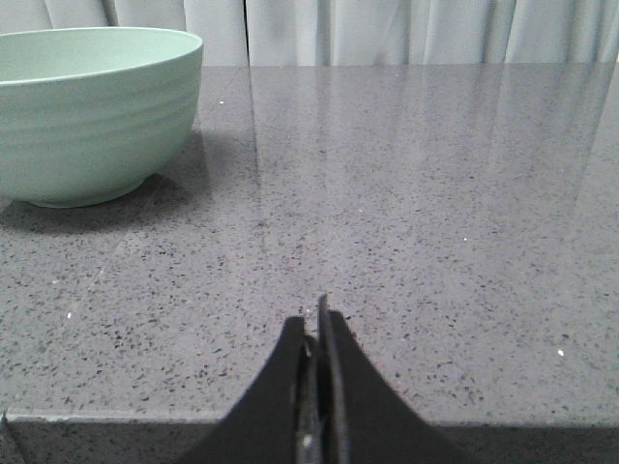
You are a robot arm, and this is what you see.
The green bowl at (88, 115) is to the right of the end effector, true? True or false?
false
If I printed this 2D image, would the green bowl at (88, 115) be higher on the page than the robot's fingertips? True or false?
True.
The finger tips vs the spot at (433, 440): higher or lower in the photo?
In the photo, the finger tips appear higher than the spot at (433, 440).
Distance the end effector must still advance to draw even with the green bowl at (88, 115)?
Estimated 0.165 meters.
